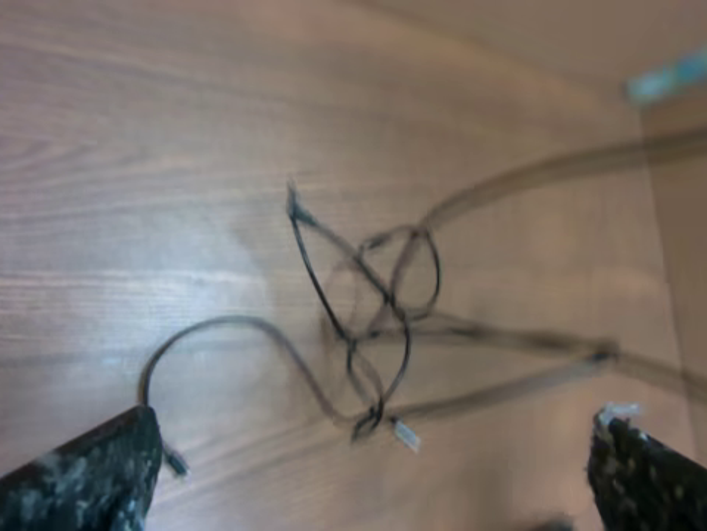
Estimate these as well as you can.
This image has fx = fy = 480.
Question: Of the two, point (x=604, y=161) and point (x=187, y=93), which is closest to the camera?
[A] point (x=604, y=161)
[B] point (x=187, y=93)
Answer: B

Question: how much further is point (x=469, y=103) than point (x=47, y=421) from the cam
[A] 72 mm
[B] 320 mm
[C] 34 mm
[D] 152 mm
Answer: B

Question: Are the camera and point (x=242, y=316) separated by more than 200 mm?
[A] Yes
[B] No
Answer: A

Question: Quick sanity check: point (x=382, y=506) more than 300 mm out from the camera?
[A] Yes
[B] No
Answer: A

